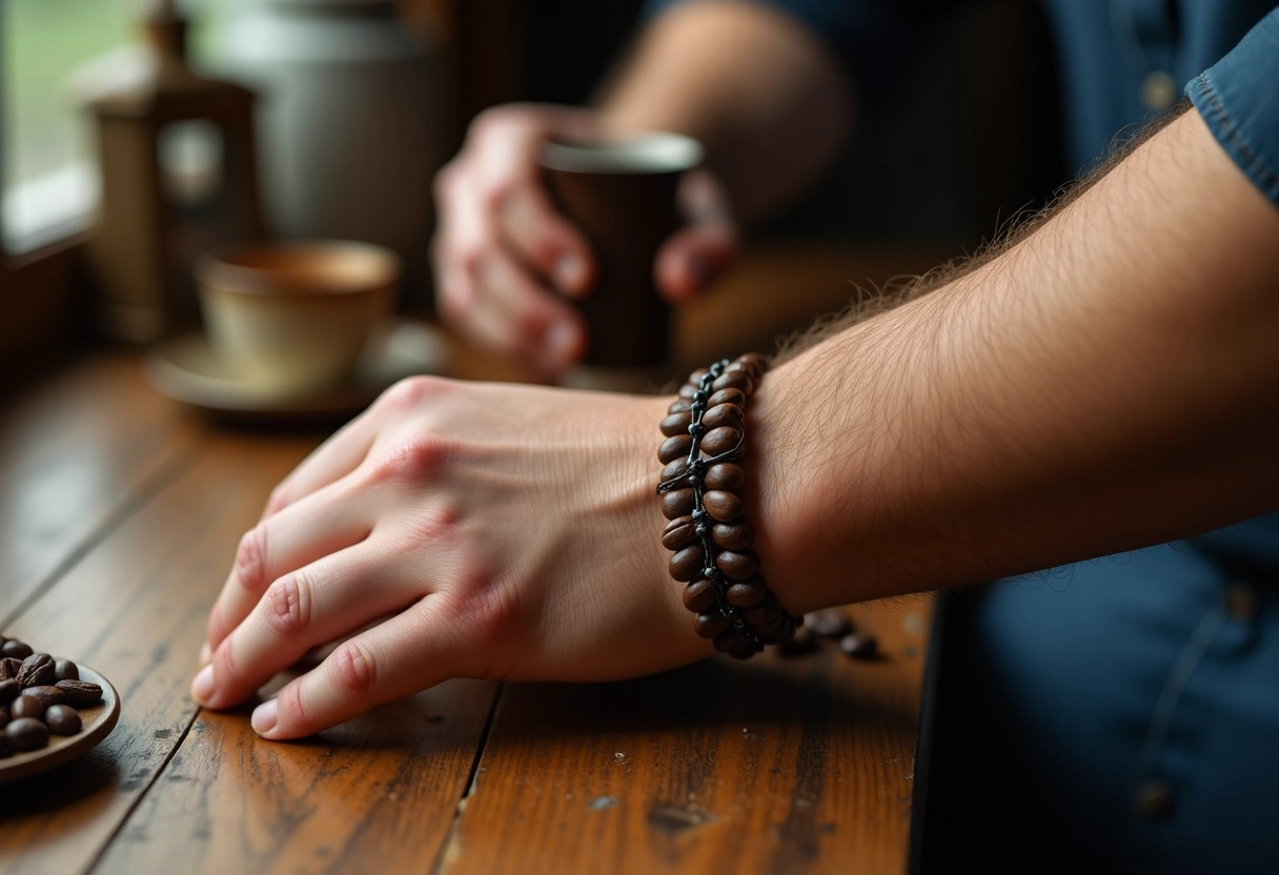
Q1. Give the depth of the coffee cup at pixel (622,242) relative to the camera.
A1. Somewhere near 31.7 inches.

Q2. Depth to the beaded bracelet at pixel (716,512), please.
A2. About 23.0 inches.

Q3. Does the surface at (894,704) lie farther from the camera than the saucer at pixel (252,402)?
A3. No

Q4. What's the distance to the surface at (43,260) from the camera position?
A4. 35.0 inches.

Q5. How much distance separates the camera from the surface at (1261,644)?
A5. About 28.3 inches from the camera.

